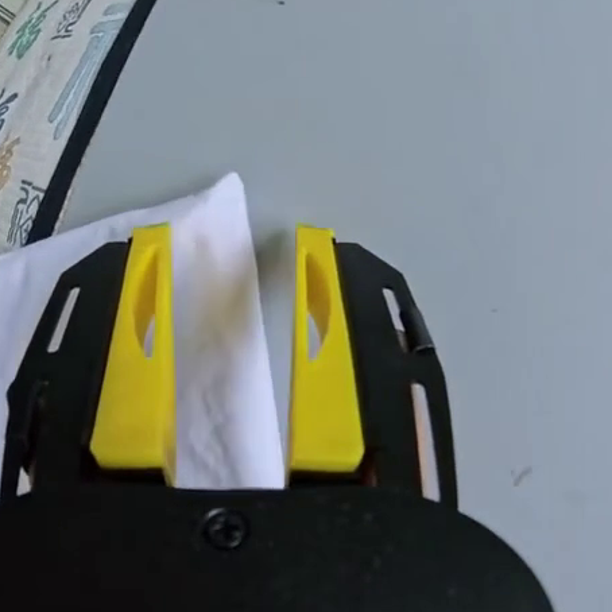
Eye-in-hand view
[request] Along the viewing direction, how far away is the point at <562, 153>? Report lengths in centimetres.
[reply] About 16.5 cm.
[request] Estimate the distance between the camera and the point at <274, 270>. Report lengths in centimetres.
[reply] Roughly 20.3 cm.
[request] Report the depth value at the point at <502, 206>. Report lengths in centimetres.
[reply] Roughly 17.3 cm.
[request] From this vantage point, how far off is the point at <274, 31>? Report lengths in centimetres.
[reply] Roughly 22.0 cm from the viewpoint.
[request] How far off is the point at <154, 105> from whoever took this picture? Report lengths in centimetres.
[reply] I'd estimate 24.6 cm.
[request] Can you tell how far the point at <209, 178> is from the camera? Report lengths in centimetres.
[reply] About 22.3 cm.
[request] At what distance from the camera does the point at <508, 62> appear? Report lengths in centimetres.
[reply] Around 17.4 cm.
